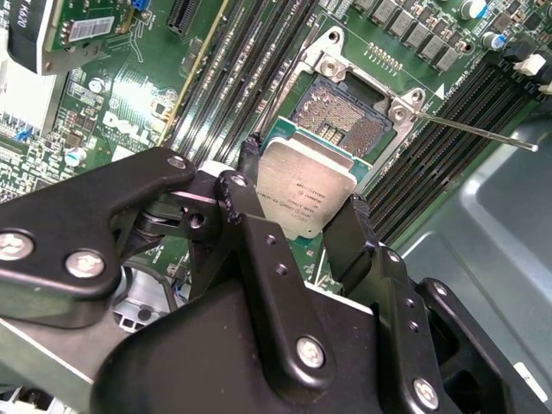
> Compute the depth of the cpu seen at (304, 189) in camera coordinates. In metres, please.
Approximately 0.145 m.
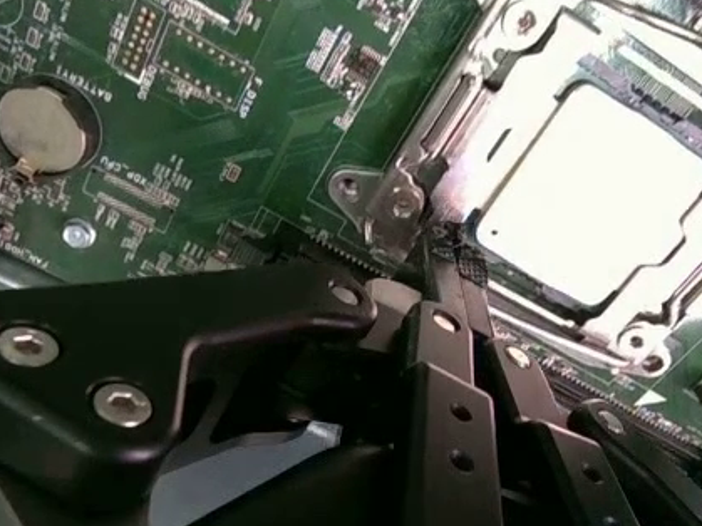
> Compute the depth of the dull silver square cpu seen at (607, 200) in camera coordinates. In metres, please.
Approximately 0.146 m.
